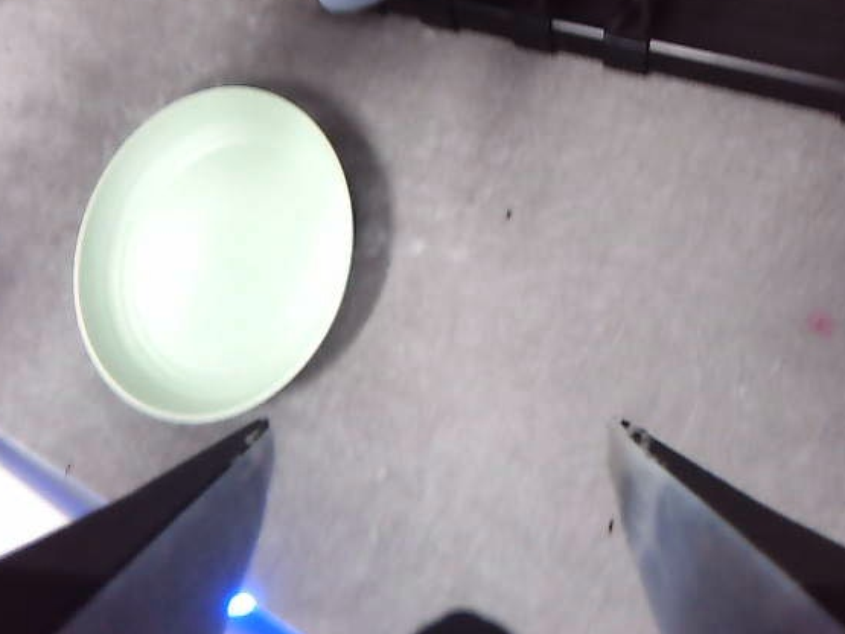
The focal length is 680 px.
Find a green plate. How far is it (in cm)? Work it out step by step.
Position in the image: (216, 238)
Edges: (213, 89), (213, 419)
Apparent size = 419 − 89 = 330 px
Physical size ≈ 20.2 cm
Depth = focal length × physical size ÷ apparent size = 680 × 20.2 ÷ 330 = 41.6 cm
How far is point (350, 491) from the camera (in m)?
0.382
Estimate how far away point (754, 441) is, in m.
0.316
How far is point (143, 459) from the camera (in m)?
0.435
